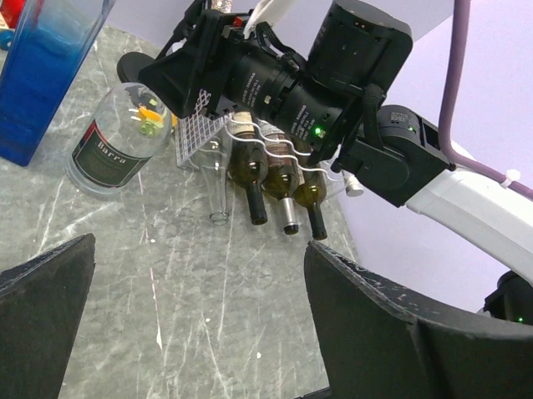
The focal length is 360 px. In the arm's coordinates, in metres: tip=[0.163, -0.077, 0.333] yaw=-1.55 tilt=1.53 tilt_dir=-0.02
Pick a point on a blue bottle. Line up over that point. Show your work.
Blue bottle: at (60, 24)
Going straight down, the gripper lands at: (3, 367)
Error right in the picture ≈ -0.081 m, after correcting for the viewing angle (in raw pixels, the point is right of the landing spot)
Error up in the picture ≈ 0.230 m
Picture right, in the arm's axes = (cos(yaw), sin(yaw)) = (cos(-1.55), sin(-1.55)) = (0.021, -1.000)
Picture up, in the arm's axes = (-sin(yaw), cos(yaw)) = (1.000, 0.021)
Move = error right * picture right + error up * picture up = -0.081 * (0.021, -1.000) + 0.230 * (1.000, 0.021) = (0.228, 0.086) m
Goal = tip + move = (0.163, -0.077) + (0.228, 0.086) = (0.391, 0.009) m
Length of the move = sqrt(0.228^2 + 0.086^2) = 0.244 m
Lined up already (within 0.02 m)? 0.244 >= 0.02, so no
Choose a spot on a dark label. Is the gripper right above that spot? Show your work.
Dark label: at (107, 167)
Going straight down, the gripper lands at: (3, 367)
Error right in the picture ≈ 0.031 m
Error up in the picture ≈ 0.225 m
Picture right, in the arm's axes = (cos(yaw), sin(yaw)) = (cos(-1.55), sin(-1.55)) = (0.021, -1.000)
Picture up, in the arm's axes = (-sin(yaw), cos(yaw)) = (1.000, 0.021)
Move = error right * picture right + error up * picture up = 0.031 * (0.021, -1.000) + 0.225 * (1.000, 0.021) = (0.226, -0.026) m
Goal = tip + move = (0.163, -0.077) + (0.226, -0.026) = (0.389, -0.103) m
Length of the move = sqrt(0.226^2 + (-0.026)^2) = 0.227 m
Lined up (within 0.02 m)? 0.227 >= 0.02, so no
